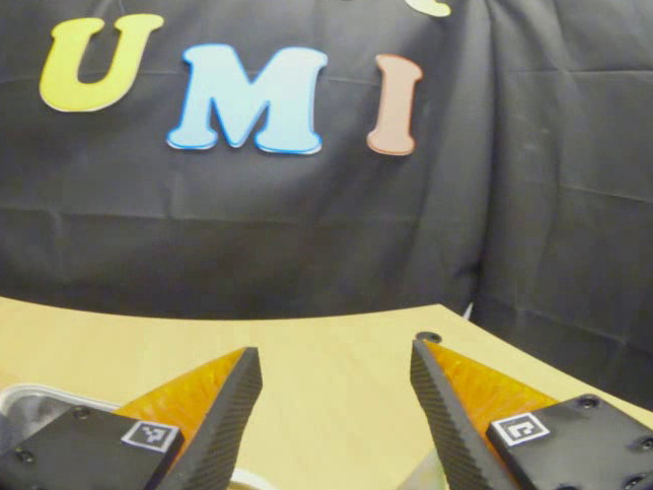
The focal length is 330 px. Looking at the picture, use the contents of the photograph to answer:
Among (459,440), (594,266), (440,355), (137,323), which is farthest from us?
(594,266)

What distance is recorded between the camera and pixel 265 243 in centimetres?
84.2

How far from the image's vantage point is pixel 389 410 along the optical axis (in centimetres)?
40.6

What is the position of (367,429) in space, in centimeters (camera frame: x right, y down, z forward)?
(5.2, 28.0, 36.3)

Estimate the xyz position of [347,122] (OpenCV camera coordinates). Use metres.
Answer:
(0.058, -0.385, 0.838)

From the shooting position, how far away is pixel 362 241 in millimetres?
938

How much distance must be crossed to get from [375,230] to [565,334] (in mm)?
696

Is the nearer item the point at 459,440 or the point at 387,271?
the point at 459,440

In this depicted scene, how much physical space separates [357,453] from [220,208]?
0.680 meters

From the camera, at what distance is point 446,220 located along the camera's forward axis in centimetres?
100.9

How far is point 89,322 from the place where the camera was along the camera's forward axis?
48.6 centimetres

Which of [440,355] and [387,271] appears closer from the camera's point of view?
[440,355]

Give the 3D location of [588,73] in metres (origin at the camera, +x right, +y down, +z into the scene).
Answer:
(0.844, -0.586, 0.631)

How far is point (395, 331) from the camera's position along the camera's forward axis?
0.650m

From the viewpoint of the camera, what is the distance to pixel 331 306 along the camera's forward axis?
0.950 meters

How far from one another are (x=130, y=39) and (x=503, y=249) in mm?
1379

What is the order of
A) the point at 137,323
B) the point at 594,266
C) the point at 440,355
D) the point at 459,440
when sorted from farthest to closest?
1. the point at 594,266
2. the point at 137,323
3. the point at 440,355
4. the point at 459,440

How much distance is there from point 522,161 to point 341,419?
994 mm

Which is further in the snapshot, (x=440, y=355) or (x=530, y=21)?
(x=530, y=21)

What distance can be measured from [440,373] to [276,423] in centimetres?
34.1

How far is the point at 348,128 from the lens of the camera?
844 mm

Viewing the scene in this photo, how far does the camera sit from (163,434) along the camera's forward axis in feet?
0.227

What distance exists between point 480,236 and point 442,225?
16.0cm
